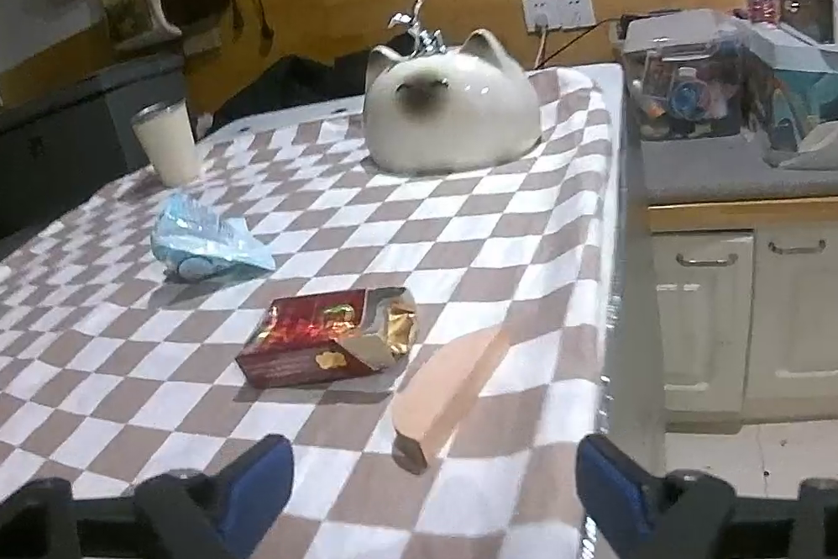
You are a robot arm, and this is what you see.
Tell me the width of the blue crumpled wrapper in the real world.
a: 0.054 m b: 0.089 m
a: 0.054 m
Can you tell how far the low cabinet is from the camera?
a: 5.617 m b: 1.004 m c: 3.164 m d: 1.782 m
b: 1.004 m
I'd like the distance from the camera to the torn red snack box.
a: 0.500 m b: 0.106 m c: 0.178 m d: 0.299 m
d: 0.299 m
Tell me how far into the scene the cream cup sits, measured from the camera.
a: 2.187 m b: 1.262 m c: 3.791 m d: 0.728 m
d: 0.728 m
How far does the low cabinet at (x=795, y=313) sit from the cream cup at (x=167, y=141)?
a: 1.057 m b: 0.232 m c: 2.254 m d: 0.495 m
a: 1.057 m
